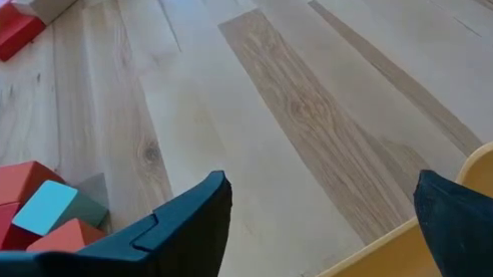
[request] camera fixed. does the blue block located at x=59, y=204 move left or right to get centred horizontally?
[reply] right
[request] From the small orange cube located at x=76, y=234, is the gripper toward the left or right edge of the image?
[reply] right
